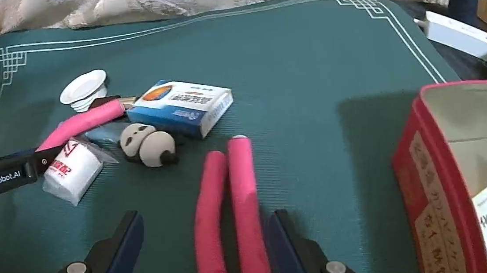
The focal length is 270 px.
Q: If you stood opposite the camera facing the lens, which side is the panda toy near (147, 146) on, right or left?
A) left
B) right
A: B)
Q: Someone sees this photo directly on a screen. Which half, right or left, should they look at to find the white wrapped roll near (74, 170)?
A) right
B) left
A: B)
